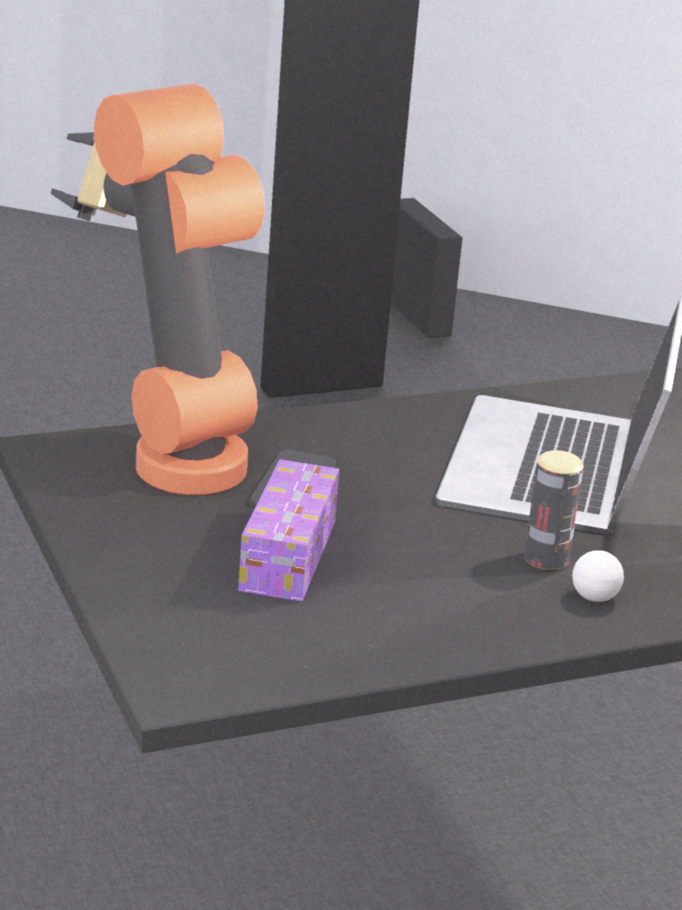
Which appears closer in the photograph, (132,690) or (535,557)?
(132,690)

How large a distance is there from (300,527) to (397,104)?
6.906 ft

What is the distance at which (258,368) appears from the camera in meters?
4.318

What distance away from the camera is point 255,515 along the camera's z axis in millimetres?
2053

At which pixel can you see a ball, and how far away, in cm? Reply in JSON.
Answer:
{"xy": [598, 576], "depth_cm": 205.1}

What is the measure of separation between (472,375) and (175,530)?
2292mm

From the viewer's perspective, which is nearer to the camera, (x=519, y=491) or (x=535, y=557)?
(x=535, y=557)

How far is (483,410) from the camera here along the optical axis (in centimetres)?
249.2

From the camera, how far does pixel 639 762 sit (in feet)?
9.937

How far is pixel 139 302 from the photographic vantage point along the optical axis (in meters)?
4.620

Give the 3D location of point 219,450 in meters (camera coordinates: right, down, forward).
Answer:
(-0.149, -0.006, 2.260)

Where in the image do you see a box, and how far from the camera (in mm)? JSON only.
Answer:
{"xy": [289, 530], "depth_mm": 2028}

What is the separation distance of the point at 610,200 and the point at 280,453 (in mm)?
2521

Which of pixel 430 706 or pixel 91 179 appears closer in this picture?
pixel 91 179

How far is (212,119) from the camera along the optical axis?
2.159 metres

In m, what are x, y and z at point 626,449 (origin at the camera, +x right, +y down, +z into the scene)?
(0.367, -0.007, 2.367)

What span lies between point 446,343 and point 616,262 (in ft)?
1.737

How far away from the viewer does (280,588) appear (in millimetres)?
2034

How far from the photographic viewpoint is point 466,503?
7.384 ft
